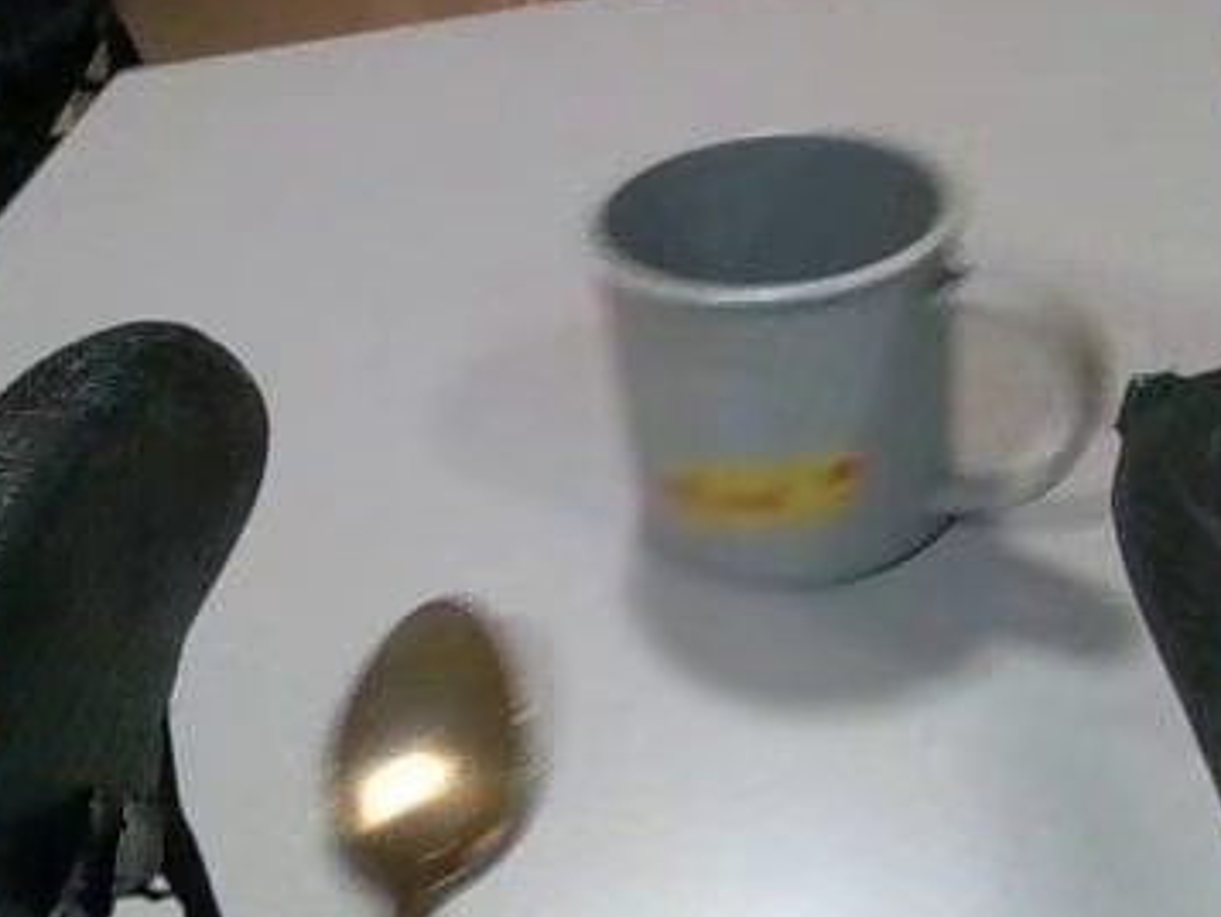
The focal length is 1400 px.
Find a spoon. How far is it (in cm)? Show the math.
Location: (429, 747)
Opposite edges: (347, 853), (497, 853)
Size in the image = 497 - 347 = 150 px
True size: about 2.8 cm
Distance = focal length * true size / size in the image = 1400 * 2.8 / 150 = 26.1 cm
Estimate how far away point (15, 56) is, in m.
1.272
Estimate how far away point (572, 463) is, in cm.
35.8
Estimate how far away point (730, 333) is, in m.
0.274
